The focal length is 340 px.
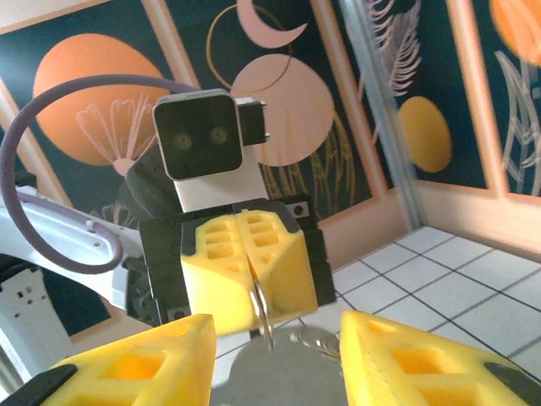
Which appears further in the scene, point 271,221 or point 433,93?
point 433,93

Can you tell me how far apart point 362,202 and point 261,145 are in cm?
30.1

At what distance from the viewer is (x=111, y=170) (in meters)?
0.716

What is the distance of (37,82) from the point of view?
0.655 m

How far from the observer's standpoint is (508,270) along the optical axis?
58.2cm

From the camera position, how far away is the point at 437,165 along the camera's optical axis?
29.59 inches

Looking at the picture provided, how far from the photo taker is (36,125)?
0.670m

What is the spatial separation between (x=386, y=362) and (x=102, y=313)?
0.834 m

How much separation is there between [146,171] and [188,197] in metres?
0.074

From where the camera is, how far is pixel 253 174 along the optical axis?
0.195 m

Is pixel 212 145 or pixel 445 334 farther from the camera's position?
pixel 445 334

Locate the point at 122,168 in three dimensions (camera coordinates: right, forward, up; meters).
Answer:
(-0.319, 0.721, 0.082)

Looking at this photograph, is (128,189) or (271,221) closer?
(271,221)

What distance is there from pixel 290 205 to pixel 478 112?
1.827 ft

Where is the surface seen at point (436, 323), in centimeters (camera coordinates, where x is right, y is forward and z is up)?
(26.7, 53.2, -18.8)

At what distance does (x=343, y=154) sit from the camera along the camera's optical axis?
832 millimetres

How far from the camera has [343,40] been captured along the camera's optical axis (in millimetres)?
782
